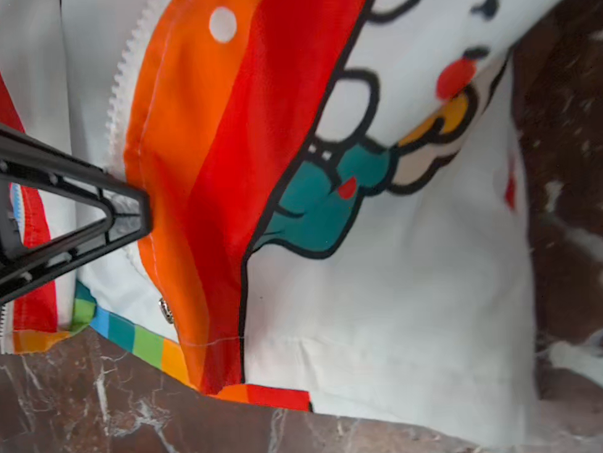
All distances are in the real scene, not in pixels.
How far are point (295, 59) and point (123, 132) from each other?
6.1 centimetres

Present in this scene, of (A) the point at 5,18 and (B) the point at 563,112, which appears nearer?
(B) the point at 563,112

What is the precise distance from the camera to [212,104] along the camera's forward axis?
0.464ft

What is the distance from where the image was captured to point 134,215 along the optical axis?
14.3 centimetres

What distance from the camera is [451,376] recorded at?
15.1 cm

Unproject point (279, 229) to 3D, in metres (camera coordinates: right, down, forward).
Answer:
(-0.010, 0.002, 0.166)

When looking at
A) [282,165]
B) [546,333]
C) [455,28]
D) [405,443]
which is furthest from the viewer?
[405,443]

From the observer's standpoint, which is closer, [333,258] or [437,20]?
[437,20]

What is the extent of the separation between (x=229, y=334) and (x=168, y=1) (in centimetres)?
11.8

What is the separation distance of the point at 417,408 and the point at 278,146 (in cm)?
10.1

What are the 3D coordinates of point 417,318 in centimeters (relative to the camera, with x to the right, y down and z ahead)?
(4.0, 3.2, 15.8)

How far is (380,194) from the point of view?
0.157 meters

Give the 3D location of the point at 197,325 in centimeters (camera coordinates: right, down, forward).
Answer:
(-4.2, 3.7, 15.9)

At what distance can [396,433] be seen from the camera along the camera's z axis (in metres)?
0.194

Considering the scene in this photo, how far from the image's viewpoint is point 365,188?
0.515ft

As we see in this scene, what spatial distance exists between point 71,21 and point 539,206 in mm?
249

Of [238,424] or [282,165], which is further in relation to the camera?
[238,424]

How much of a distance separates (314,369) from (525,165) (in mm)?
109

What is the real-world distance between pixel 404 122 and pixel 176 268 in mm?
89

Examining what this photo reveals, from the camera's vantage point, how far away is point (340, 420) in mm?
208

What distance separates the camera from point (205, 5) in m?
0.133

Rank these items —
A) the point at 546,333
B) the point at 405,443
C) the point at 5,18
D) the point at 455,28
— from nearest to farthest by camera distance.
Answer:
1. the point at 455,28
2. the point at 546,333
3. the point at 405,443
4. the point at 5,18

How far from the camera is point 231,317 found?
17.4 cm
